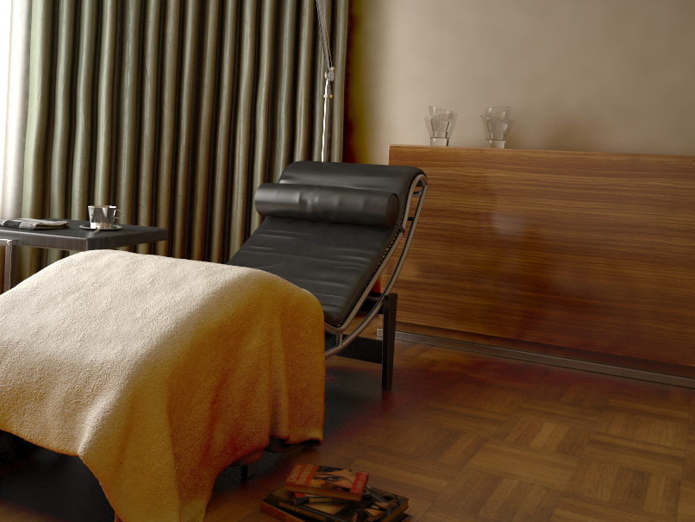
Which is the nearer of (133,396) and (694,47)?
(133,396)

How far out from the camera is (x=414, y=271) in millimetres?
3507

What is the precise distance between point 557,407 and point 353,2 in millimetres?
2375

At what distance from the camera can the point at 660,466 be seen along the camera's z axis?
7.35ft

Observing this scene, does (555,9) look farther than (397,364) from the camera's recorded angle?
Yes

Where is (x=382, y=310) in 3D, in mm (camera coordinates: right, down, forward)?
(123, 171, 2744)

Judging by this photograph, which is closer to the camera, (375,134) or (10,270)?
(10,270)

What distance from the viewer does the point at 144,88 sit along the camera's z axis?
3.50 m

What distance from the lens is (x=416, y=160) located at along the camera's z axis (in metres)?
3.45

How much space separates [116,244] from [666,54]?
98.5 inches

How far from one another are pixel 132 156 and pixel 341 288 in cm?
148

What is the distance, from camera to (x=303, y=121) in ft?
12.3

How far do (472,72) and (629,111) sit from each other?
0.77 metres

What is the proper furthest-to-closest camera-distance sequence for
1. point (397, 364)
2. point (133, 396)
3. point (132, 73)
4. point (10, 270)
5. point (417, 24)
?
1. point (417, 24)
2. point (132, 73)
3. point (397, 364)
4. point (10, 270)
5. point (133, 396)

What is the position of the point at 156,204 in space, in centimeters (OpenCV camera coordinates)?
(-92, -27, 363)

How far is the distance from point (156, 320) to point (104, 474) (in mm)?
345

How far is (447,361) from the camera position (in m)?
3.25

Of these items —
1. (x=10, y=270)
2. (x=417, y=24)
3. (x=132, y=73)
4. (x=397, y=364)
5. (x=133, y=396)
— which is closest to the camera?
(x=133, y=396)

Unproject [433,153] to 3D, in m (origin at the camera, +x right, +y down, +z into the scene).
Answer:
(0.39, -0.48, 3.41)

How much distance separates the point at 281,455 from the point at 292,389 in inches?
7.0

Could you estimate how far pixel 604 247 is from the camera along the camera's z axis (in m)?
3.14

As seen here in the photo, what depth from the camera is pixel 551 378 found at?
309cm

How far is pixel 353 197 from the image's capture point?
277cm
